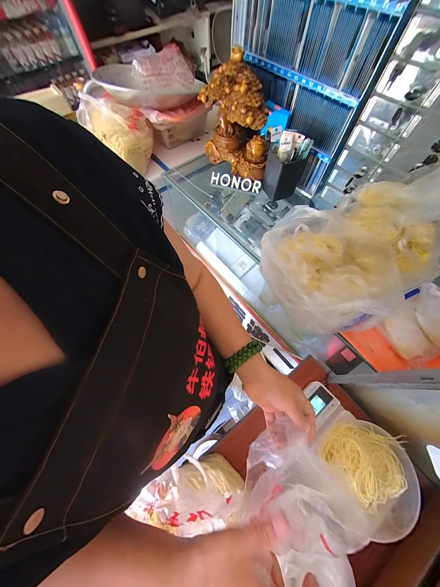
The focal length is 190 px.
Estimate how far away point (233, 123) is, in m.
0.562
